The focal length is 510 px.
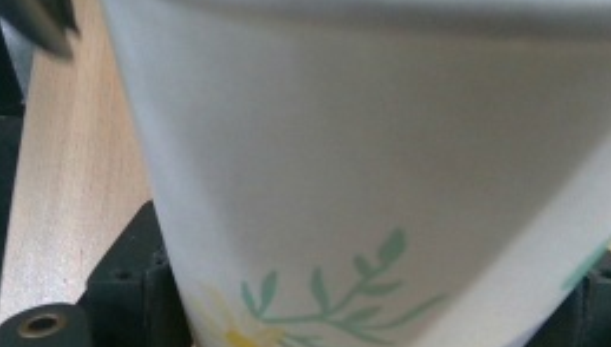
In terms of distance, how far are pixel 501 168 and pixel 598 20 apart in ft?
0.04

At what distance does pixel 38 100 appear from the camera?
0.23 m

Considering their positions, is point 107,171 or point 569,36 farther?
point 107,171

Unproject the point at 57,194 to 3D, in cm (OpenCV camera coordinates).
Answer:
(-9.9, 0.9, 20.1)

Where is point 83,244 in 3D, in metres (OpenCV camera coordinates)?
(-0.083, 0.027, 0.189)

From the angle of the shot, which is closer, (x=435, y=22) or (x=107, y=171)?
(x=435, y=22)

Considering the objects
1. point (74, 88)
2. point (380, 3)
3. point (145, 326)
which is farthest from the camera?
point (74, 88)

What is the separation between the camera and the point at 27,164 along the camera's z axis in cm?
20.9

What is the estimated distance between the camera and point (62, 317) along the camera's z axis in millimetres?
63

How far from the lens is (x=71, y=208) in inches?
7.77

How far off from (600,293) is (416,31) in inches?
2.11

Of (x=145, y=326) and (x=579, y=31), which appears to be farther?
(x=145, y=326)

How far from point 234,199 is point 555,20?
1.11 inches

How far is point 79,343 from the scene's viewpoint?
0.06m

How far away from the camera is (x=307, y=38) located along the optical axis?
0.106 ft

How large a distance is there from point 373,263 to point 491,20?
24 mm

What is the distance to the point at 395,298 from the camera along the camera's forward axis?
0.169ft

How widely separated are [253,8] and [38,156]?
8.22 inches

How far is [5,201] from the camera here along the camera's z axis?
24.1cm

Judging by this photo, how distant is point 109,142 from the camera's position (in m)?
0.21

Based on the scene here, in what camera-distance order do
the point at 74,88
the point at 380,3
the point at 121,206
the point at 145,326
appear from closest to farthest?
the point at 380,3, the point at 145,326, the point at 121,206, the point at 74,88

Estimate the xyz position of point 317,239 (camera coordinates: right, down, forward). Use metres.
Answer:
(0.001, 0.006, 0.046)
